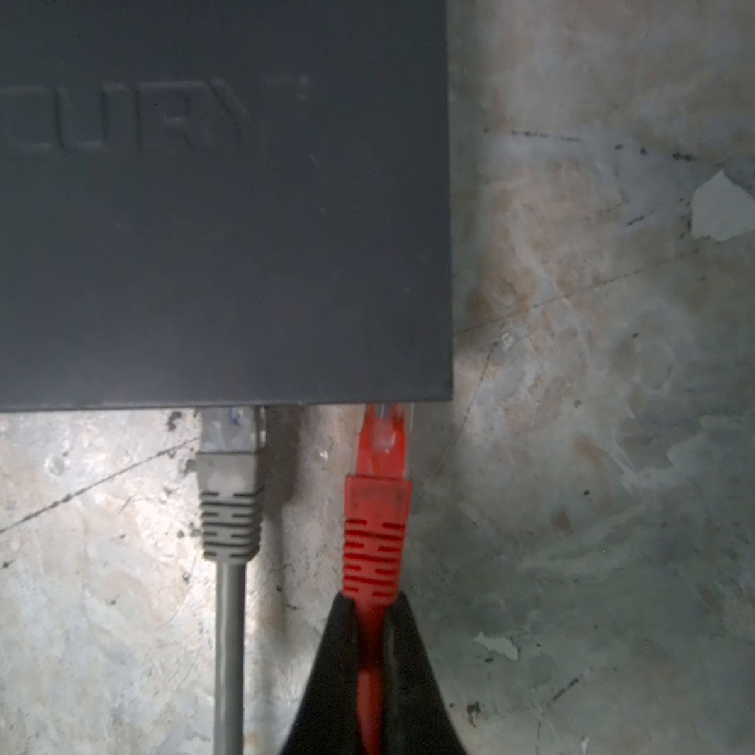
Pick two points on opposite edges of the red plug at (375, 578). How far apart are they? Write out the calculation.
True size ≈ 1.1 cm
Edge pixels: (343, 578), (399, 579)
Size in the image = √((399 − 343)² + (579 − 578)²) = 56 px
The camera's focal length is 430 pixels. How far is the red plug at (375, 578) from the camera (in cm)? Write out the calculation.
Depth = focal length × true size ÷ size in the image = 430 × 1.1 ÷ 56 = 8.4 cm
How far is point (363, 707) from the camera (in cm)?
6.3
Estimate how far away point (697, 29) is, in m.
0.099
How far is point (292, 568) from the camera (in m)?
0.105
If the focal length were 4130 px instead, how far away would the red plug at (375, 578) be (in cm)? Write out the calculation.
Depth = focal length × true size ÷ size in the image = 4130 × 1.1 ÷ 56 = 81.1 cm
